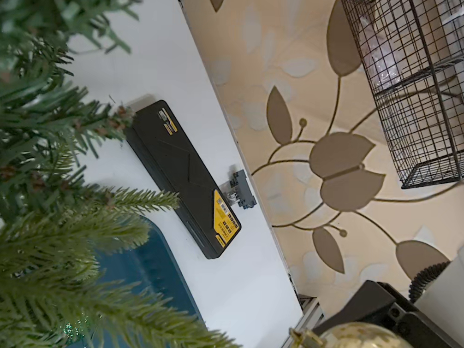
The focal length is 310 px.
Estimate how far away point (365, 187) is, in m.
0.598
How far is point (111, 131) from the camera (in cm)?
12.3
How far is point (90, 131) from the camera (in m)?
0.121
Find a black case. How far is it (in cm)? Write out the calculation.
Location: (157, 139)
Opposite edges: (139, 110), (228, 244)
Apparent span = √((228 - 139)² + (244 - 110)²) = 161 px
True span ≈ 24.6 cm
Distance from the camera = focal length · true span / apparent span = 310 · 24.6 / 161 = 47.4 cm
